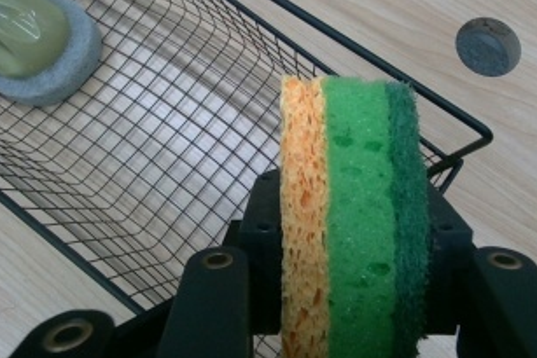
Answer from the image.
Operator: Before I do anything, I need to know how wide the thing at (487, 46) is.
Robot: I'd estimate 2.0 in.
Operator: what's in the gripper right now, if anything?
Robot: It's holding a sponge with orange, green and dark green layers.
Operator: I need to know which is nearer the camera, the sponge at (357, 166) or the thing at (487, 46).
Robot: The sponge is the nearer one.
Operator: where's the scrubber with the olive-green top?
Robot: in the wire basket
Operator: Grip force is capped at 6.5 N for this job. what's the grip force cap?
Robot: 6.5 N
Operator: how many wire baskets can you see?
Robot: just one
